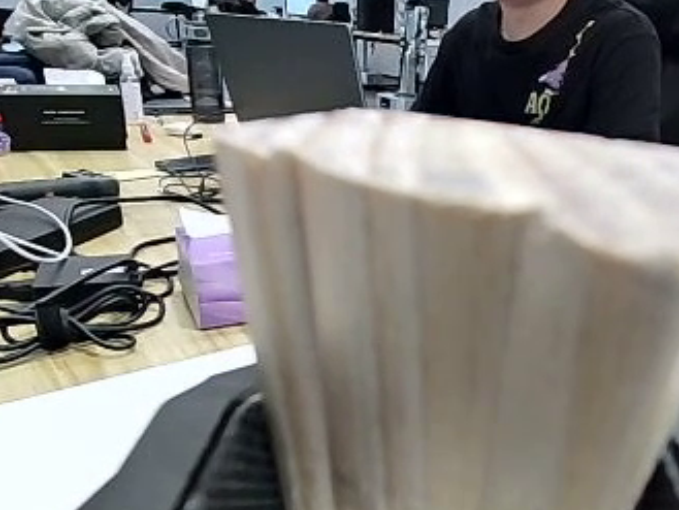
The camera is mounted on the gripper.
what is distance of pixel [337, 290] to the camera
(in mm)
62 mm.
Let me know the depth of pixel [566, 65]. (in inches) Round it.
41 in.
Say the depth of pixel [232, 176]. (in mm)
65 mm.
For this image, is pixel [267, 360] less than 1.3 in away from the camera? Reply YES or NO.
NO.
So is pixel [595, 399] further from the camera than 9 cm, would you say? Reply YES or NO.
NO.
